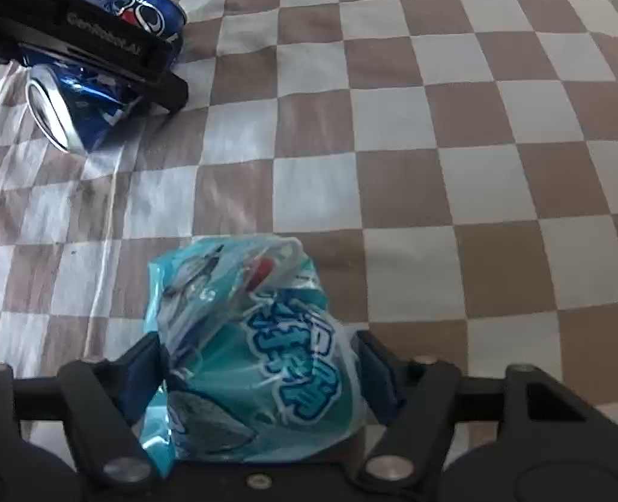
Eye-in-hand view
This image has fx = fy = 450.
Give the pixel coordinates of a crumpled teal plastic snack wrapper.
Answer:
x=253, y=355
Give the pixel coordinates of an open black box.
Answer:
I don't see an open black box.
Point x=427, y=399 is how far from point x=65, y=284?
Answer:
~18.5 centimeters.
Which one's further back, point x=67, y=328 or point x=256, y=89?
Answer:
Point x=256, y=89.
